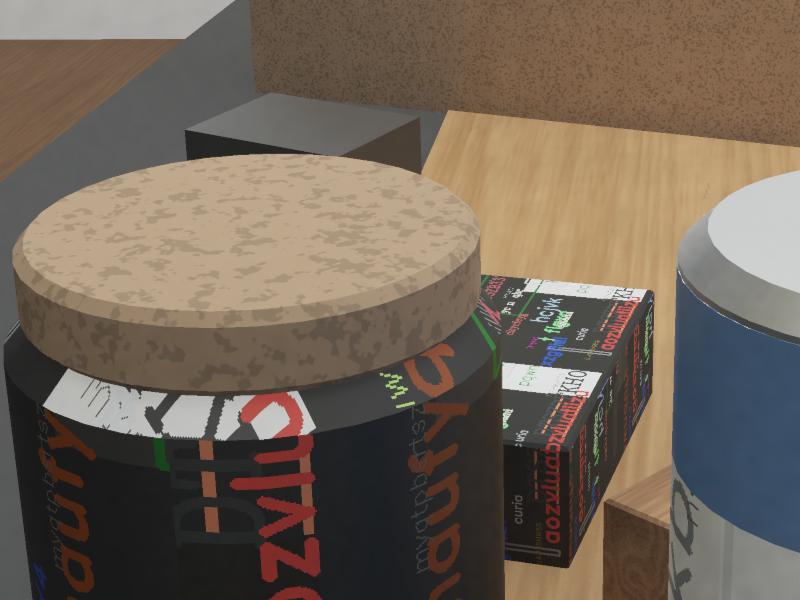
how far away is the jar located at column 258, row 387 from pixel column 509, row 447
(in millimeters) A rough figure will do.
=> Close to 113 mm.
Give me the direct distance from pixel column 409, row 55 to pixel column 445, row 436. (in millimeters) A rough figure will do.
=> 419 mm
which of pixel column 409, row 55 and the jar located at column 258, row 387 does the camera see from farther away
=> That would be pixel column 409, row 55.
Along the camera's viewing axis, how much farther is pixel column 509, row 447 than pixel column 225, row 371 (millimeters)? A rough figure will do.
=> Roughly 103 mm.
